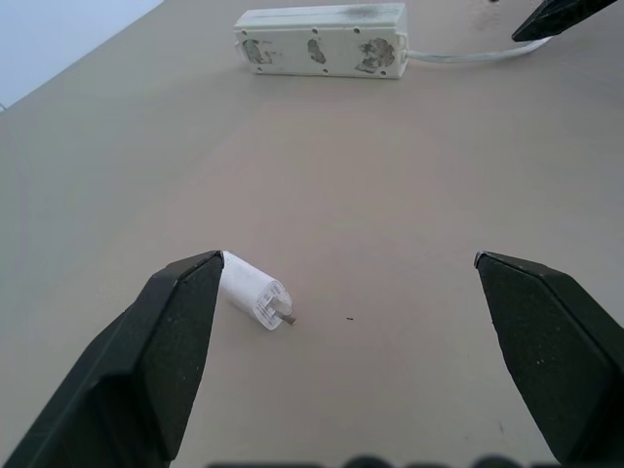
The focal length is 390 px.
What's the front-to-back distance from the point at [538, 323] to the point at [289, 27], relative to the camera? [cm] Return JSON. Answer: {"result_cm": 28.0}
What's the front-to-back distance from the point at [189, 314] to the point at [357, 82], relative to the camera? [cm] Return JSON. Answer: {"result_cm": 27.1}
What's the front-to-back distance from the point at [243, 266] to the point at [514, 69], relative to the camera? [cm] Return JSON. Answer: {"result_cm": 9.7}
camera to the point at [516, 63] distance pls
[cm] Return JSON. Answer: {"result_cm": 30.5}
